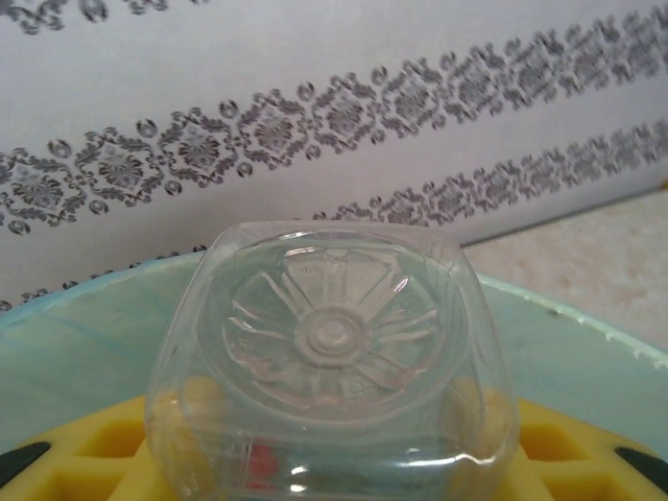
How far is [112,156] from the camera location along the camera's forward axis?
0.974 ft

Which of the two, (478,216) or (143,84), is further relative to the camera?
(478,216)

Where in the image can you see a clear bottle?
(332, 344)

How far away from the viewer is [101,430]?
68 millimetres

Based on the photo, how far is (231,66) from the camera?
0.916ft

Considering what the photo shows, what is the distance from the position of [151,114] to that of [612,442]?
1.000 feet

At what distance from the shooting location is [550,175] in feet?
1.575

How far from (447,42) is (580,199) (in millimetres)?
337

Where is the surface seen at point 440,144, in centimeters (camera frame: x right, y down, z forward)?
(10.9, -10.4, 39.0)

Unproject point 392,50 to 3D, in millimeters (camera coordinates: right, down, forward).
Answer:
(50, -153, 308)

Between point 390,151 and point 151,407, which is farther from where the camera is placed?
point 390,151

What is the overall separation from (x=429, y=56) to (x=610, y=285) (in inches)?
12.98

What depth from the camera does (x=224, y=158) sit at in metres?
0.329

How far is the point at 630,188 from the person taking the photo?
0.555m

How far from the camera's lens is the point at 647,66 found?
0.401 metres

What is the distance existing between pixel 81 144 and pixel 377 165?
241 mm

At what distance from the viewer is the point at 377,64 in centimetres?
31.2

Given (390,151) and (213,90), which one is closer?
(213,90)
